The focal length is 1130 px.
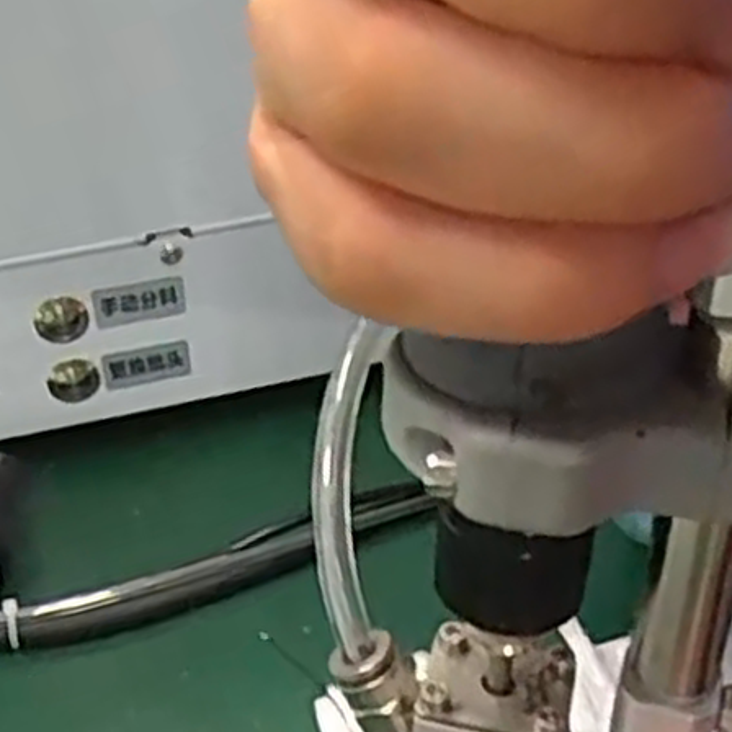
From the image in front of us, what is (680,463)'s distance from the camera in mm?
139

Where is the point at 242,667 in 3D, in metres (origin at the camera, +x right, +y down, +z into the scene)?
(-0.036, 0.088, 0.326)

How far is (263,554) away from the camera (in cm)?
35.1

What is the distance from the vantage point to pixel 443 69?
0.366 feet

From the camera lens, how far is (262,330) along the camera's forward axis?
397 millimetres

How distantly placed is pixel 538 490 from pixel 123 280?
0.255 metres

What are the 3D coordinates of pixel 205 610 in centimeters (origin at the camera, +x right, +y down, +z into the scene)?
(-5.0, 7.5, 34.4)

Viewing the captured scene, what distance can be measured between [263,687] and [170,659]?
0.031 m

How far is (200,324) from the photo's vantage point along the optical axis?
0.387m

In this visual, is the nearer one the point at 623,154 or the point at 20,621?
the point at 623,154

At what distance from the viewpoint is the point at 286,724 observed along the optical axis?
12.13 inches

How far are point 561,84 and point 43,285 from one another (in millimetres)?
280

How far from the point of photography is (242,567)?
34.9 cm

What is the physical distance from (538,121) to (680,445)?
0.048 metres

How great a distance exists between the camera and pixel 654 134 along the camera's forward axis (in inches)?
4.32

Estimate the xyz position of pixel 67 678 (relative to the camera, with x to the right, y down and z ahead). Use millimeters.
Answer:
(-87, 92, 326)

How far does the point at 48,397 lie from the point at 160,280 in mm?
59

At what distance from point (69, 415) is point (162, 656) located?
101 mm

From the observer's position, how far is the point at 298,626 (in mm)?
339
